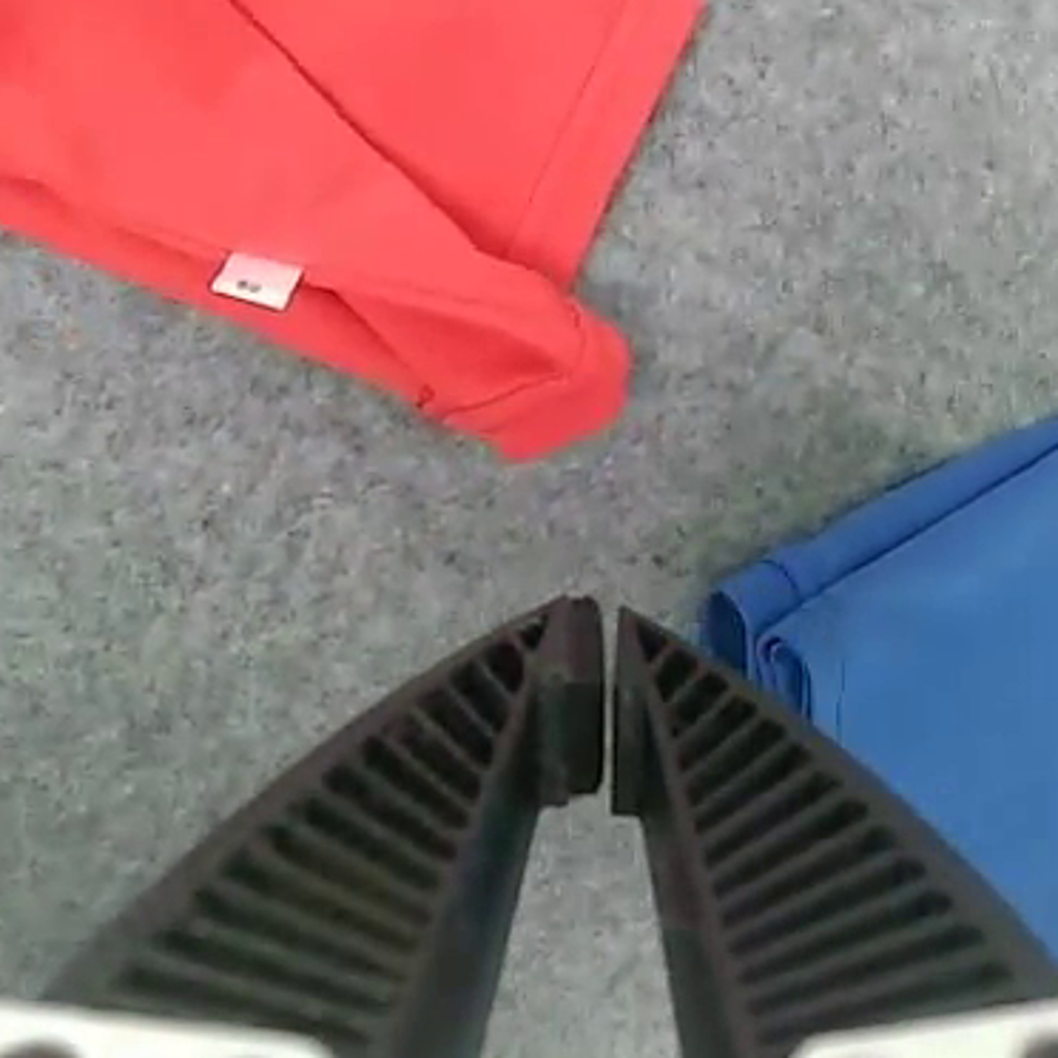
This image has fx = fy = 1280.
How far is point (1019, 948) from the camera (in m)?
0.085
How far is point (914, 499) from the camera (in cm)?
35.5
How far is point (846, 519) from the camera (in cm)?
34.9
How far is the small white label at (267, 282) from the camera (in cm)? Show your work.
True size ≈ 1.6 cm
Endpoints: (219, 269), (295, 291)
Apparent size = √((295 − 219)² + (291 − 269)²) = 79 px
Depth = focal length × true size / apparent size = 1280 × 1.6 / 79 = 25.9 cm
